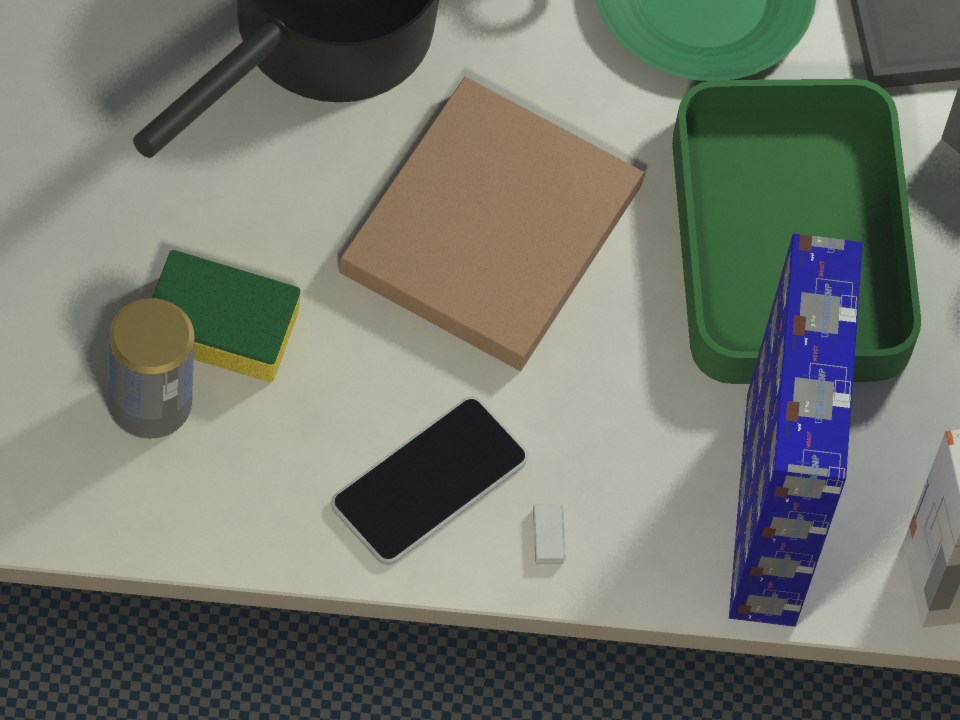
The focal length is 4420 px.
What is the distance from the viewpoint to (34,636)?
4121 millimetres

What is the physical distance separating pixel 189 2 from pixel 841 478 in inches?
30.94

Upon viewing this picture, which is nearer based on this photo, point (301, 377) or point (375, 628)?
point (301, 377)

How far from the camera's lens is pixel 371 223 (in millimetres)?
3583

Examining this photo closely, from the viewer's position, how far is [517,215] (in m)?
3.597

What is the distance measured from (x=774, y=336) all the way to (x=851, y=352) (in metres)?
0.106

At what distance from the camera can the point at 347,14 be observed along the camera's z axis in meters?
3.697

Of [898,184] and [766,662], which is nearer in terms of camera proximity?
[898,184]

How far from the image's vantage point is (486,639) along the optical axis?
13.625 feet

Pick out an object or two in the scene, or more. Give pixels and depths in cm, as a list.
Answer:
- sponge [231, 313]: 352.3 cm
- phone [429, 481]: 350.2 cm

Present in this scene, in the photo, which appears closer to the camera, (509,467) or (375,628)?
(509,467)

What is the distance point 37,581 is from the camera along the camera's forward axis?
347.0 centimetres

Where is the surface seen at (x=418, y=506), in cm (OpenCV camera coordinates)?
(-4.9, 11.6, 349.1)

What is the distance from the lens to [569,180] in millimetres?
3615

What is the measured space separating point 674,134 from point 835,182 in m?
0.139

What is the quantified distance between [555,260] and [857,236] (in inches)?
10.11

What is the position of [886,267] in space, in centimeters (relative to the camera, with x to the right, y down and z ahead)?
(33.3, -7.6, 362.6)

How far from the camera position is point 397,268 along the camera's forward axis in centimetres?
356.6
